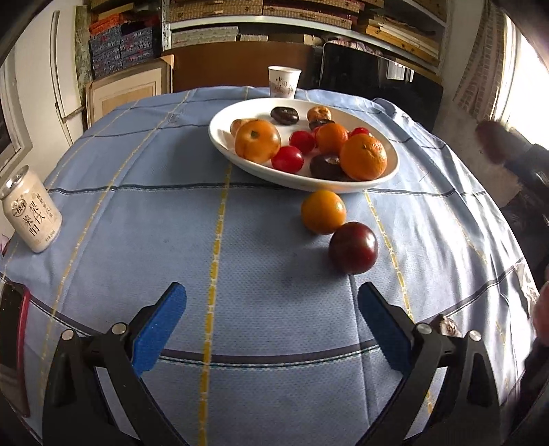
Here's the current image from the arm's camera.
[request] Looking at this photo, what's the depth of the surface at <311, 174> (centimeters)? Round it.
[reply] 23 centimeters.
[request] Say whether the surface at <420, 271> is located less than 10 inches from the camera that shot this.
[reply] Yes.
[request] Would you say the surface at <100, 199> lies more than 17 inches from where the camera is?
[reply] No.
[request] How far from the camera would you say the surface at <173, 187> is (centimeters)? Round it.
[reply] 21 centimeters.
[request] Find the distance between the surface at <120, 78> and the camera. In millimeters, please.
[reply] 792 millimeters.
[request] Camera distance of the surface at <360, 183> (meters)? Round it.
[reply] 0.18 meters.
